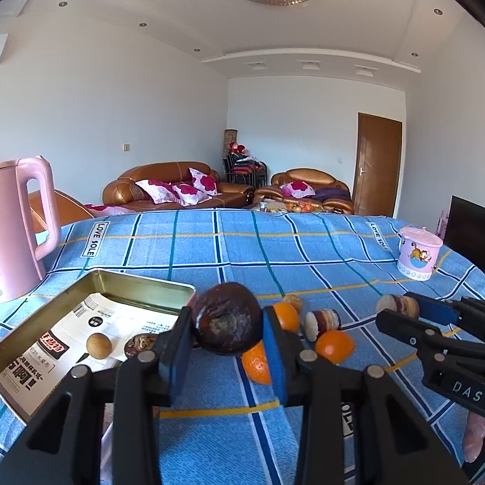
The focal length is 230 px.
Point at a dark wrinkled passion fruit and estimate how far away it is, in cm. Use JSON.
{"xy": [227, 319], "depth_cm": 10.4}
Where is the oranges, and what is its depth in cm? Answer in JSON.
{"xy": [334, 345], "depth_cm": 18.0}
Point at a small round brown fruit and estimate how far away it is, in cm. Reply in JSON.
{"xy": [99, 346], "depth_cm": 17.6}
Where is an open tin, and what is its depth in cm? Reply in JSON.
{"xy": [144, 285], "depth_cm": 24.9}
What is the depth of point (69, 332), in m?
0.20
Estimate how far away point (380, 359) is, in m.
0.18
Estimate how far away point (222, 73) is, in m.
3.50
